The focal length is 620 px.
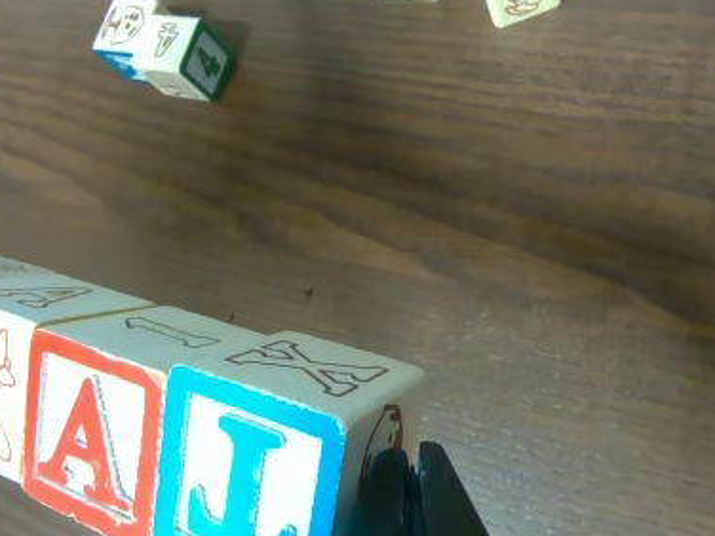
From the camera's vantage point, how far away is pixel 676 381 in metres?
0.204

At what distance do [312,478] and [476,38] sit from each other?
0.770ft

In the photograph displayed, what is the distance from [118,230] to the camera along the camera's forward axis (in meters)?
0.313

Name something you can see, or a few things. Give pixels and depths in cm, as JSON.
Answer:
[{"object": "blue block", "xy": [250, 478], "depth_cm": 8.7}]

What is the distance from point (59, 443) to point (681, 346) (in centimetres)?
19.1

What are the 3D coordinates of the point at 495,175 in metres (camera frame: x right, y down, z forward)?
(0.057, -0.038, 0.249)

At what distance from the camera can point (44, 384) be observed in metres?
0.104

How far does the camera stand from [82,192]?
1.081 feet

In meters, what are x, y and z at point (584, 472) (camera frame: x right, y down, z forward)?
(0.079, 0.071, 0.208)

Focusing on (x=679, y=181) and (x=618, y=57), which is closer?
(x=679, y=181)

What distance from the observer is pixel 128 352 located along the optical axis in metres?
0.097

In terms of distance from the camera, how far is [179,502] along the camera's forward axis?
92mm

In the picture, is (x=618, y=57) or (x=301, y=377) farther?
(x=618, y=57)

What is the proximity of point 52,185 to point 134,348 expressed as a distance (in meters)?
0.277

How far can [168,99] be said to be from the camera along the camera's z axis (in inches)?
12.82

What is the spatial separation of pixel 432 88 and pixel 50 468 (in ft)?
0.714

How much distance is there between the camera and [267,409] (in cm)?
8.5

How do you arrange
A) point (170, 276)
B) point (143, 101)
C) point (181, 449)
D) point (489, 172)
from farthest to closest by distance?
point (143, 101) → point (170, 276) → point (489, 172) → point (181, 449)
